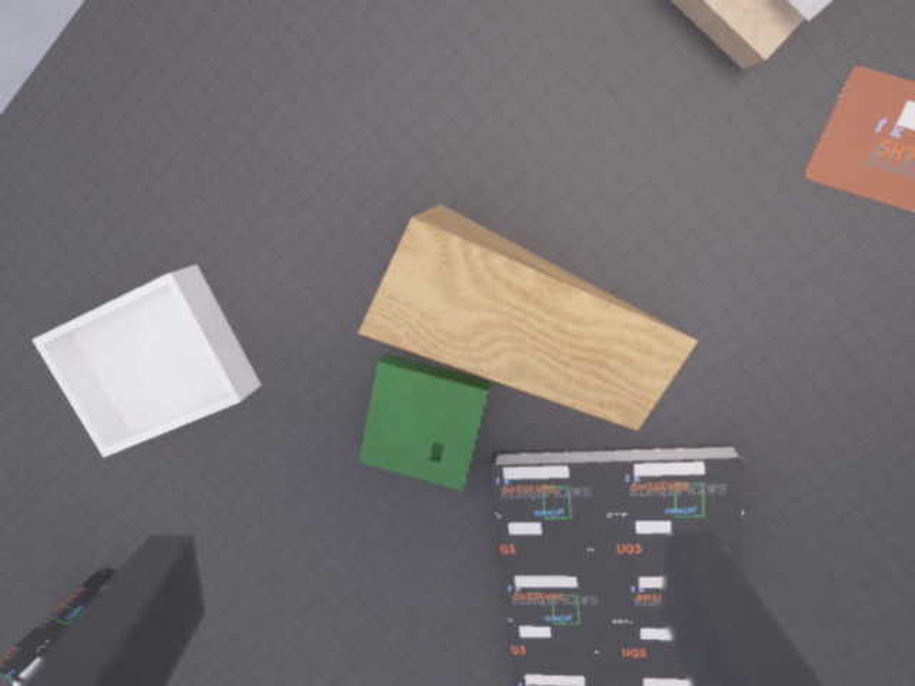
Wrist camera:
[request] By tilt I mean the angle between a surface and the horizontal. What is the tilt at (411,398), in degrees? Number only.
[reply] 0
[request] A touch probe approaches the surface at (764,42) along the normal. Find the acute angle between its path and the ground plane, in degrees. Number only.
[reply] 90
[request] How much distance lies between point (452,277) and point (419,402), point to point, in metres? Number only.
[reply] 0.094
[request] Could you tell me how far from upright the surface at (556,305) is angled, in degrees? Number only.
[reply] 67
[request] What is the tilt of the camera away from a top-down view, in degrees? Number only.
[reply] 19
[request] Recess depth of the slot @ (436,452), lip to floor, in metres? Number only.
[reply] 0.006
